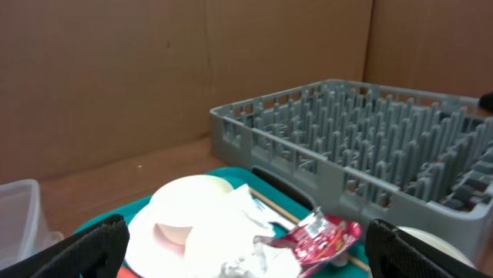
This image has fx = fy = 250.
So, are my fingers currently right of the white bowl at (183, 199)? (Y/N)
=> Y.
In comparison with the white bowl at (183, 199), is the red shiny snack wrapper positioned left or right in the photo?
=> Right.
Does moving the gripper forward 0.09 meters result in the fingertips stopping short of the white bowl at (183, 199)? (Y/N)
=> Y.
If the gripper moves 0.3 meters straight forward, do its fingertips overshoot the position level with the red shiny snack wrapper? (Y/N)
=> Y.
